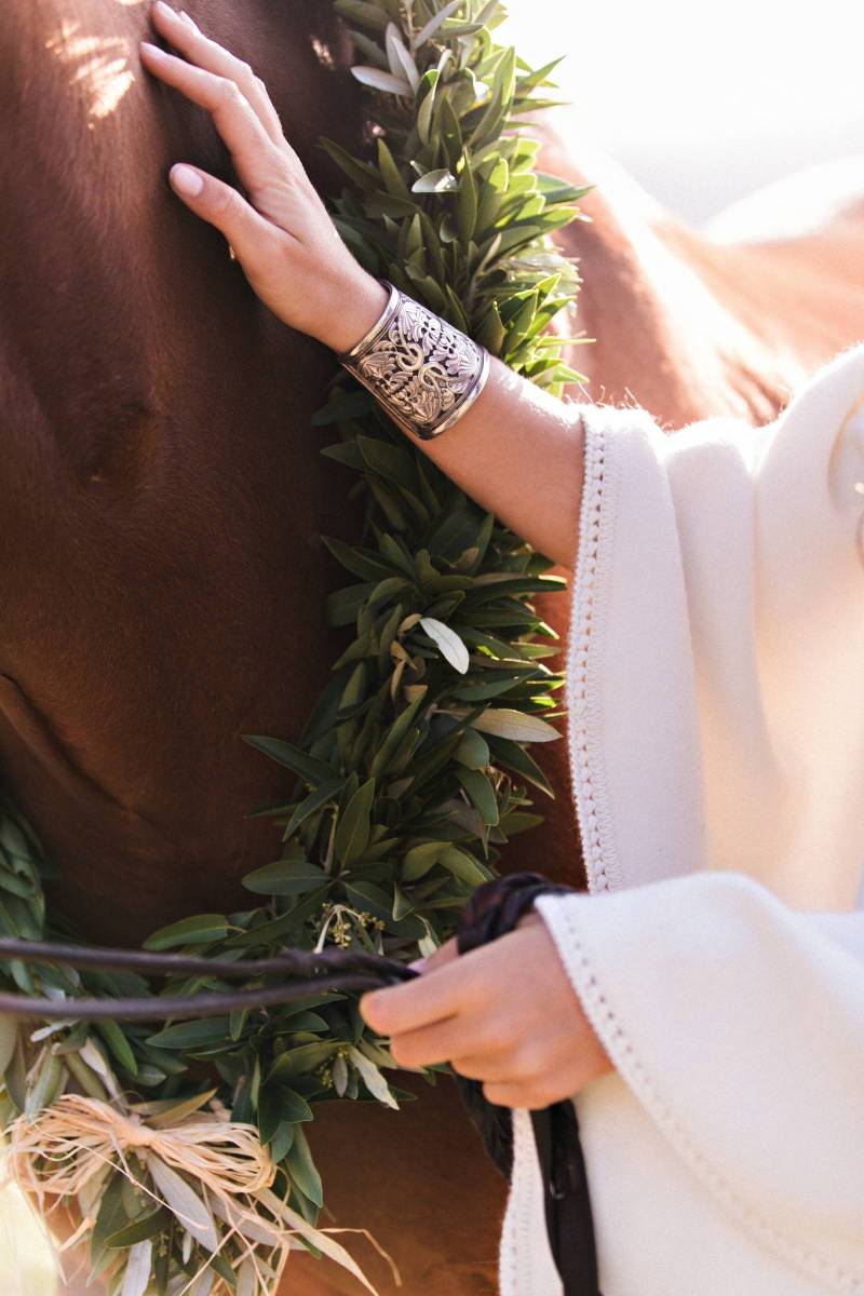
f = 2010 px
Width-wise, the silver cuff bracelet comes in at 5.8 centimeters.
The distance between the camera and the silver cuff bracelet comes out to 91.1 centimeters.
